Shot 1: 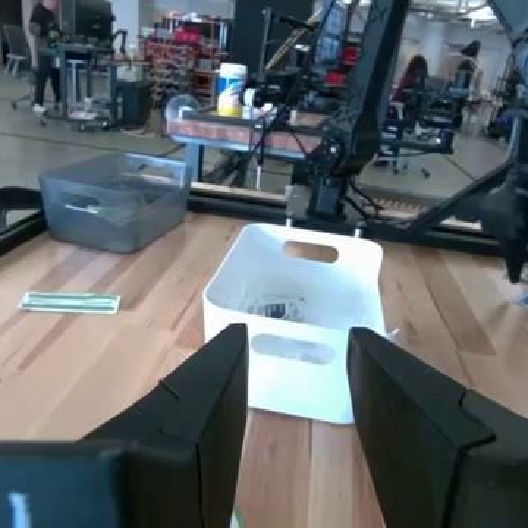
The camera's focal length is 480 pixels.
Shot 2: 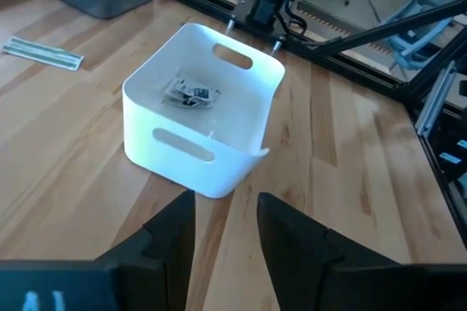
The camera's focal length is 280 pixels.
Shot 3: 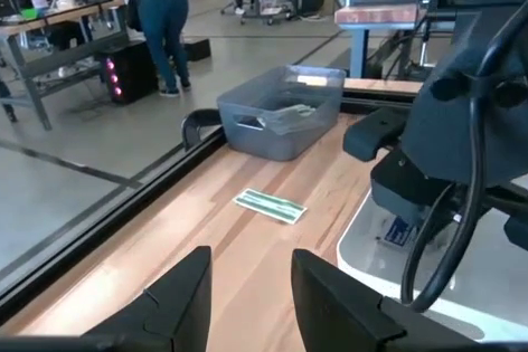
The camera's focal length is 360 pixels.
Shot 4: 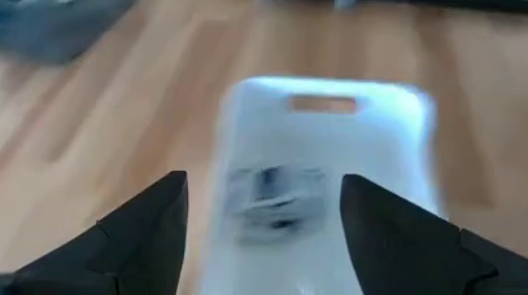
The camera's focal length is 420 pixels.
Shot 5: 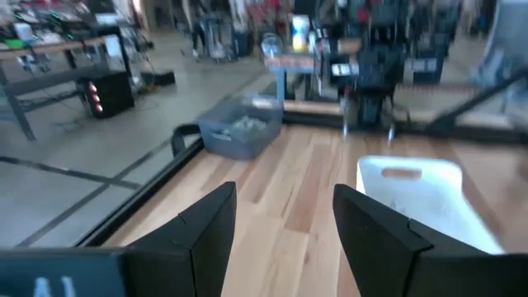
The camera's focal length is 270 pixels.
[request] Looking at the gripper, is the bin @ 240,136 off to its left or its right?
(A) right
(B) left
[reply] (B) left
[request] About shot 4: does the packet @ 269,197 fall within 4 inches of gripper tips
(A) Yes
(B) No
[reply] (B) No
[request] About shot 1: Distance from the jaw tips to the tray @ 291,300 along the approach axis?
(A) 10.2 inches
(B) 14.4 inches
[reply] (B) 14.4 inches
